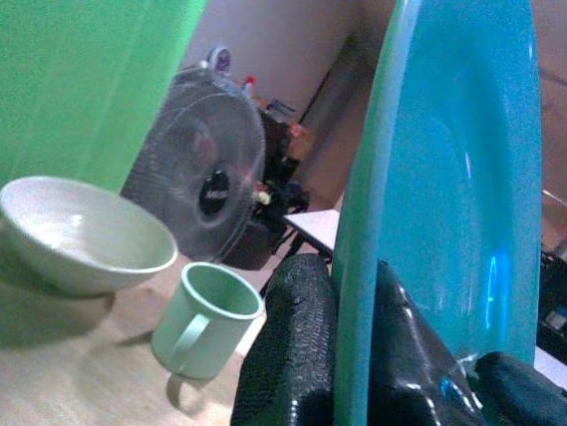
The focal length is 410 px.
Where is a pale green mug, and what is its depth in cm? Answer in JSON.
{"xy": [201, 318], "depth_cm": 34.5}
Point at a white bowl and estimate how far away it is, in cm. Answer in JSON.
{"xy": [82, 230], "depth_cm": 43.2}
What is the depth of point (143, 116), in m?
0.501
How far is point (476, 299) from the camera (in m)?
0.196
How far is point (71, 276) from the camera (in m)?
0.337
